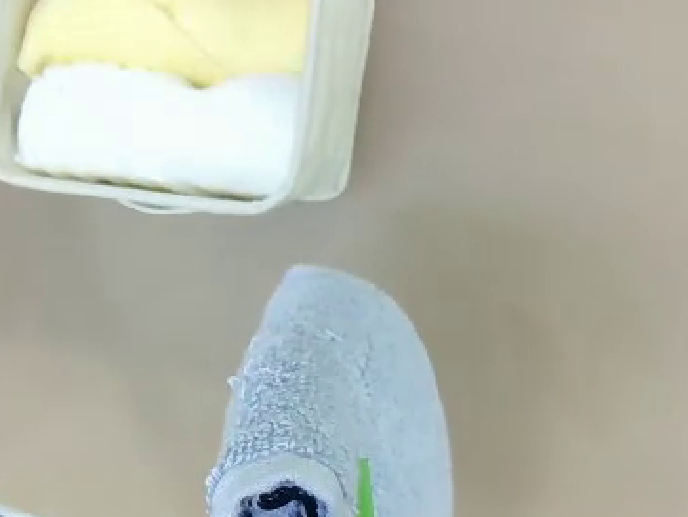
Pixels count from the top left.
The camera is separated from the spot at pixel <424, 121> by forty-nine centimetres.
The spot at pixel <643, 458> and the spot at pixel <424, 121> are thirty centimetres apart.
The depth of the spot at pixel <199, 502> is fifty-five centimetres.
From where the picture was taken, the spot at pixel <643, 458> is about forty-nine centimetres away.
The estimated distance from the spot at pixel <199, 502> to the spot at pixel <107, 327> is seventeen centimetres.
